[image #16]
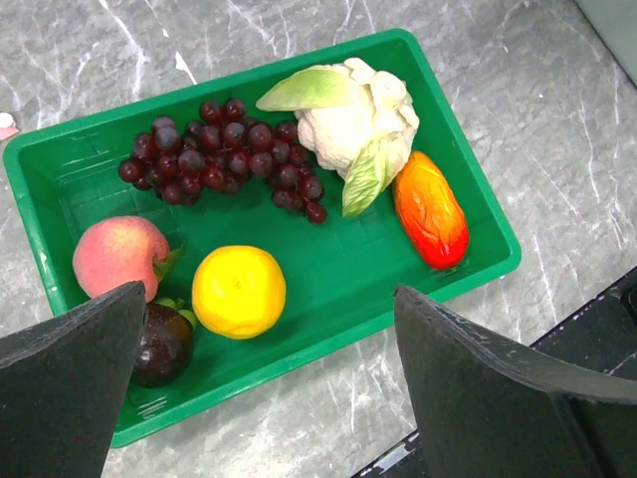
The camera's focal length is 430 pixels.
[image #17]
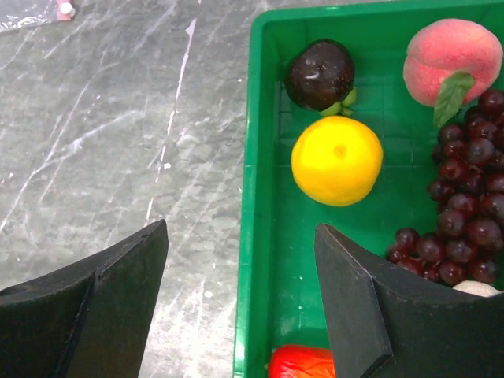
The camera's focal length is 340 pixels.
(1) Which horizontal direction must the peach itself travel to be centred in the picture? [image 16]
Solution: right
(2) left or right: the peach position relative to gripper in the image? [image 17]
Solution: right
